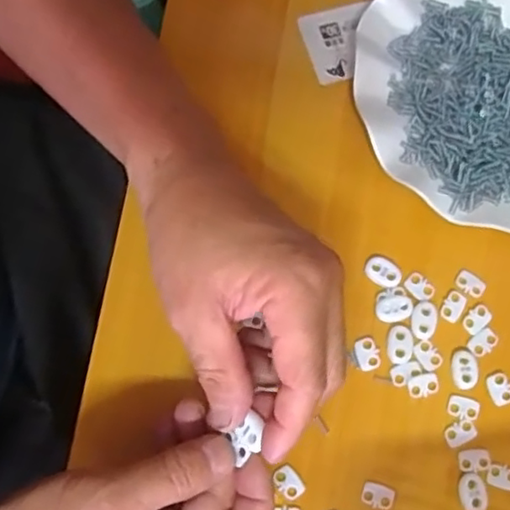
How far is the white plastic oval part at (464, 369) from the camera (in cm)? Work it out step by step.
Endpoints: (464, 348), (464, 390)
Physical span ≈ 2.5 cm
Span in pixels = 390 - 348 = 42 px
Focal length ≈ 620 px
Depth = focal length * physical span / span in pixels = 620 * 2.5 / 42 = 36.9 cm
